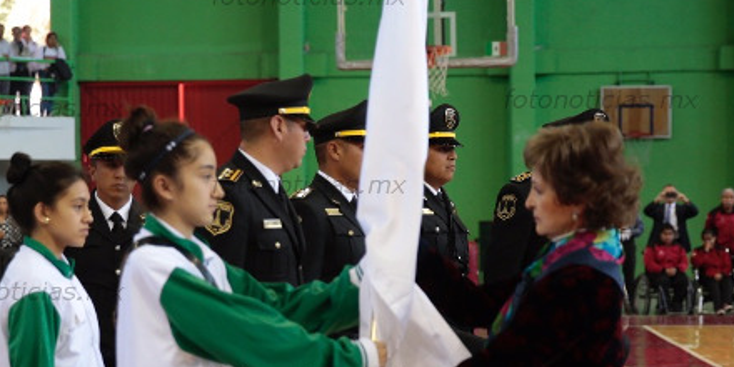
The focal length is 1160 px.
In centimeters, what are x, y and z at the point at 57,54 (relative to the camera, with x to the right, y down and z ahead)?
(-439, -183, 1623)

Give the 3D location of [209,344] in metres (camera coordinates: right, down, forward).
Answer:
(-0.34, 0.35, 2.47)

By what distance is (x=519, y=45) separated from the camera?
16229 mm

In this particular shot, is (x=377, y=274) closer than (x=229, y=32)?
Yes

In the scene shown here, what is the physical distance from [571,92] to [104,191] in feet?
41.4

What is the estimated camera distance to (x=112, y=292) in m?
4.32

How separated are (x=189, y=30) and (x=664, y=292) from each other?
25.1 ft

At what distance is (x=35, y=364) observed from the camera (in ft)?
9.88

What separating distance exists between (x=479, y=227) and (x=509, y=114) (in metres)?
1.64

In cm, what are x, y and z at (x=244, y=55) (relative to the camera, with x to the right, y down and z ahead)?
(-177, -184, 1660)

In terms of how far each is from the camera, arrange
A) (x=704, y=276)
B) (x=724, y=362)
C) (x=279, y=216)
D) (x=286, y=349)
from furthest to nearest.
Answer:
(x=704, y=276)
(x=724, y=362)
(x=279, y=216)
(x=286, y=349)

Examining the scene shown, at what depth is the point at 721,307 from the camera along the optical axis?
13.8 metres

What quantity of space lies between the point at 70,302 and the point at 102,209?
119 cm

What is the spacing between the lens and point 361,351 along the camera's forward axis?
251 cm

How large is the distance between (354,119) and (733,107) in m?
12.8

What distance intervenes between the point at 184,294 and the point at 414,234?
1.70ft

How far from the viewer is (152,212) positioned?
108 inches

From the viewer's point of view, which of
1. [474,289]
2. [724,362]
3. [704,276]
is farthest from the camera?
[704,276]

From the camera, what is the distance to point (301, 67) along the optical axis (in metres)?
16.2

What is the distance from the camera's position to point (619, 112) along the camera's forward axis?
1637 cm

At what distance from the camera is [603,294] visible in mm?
2422

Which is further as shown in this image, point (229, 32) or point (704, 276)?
point (229, 32)

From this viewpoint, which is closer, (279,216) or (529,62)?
(279,216)
